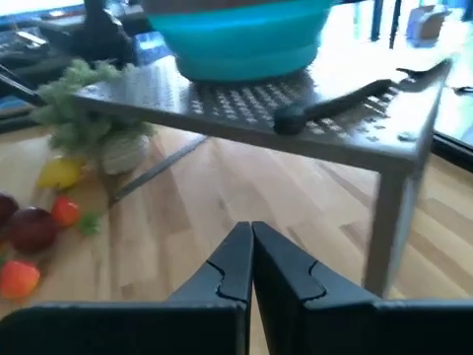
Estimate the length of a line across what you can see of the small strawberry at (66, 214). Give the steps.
Real size ≈ 3.2 cm
Edges: (54, 202), (75, 222)
Size in the image = √((75 - 54)² + (222 - 202)²) = 29 px
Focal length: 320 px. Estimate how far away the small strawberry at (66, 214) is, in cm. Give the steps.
Depth = focal length × real size / size in the image = 320 × 3.2 / 29 = 35.3 cm
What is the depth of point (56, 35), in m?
1.035
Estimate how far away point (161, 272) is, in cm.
29.2
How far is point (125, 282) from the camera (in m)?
0.286
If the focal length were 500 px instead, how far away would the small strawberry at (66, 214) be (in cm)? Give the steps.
Depth = focal length × real size / size in the image = 500 × 3.2 / 29 = 55.2 cm
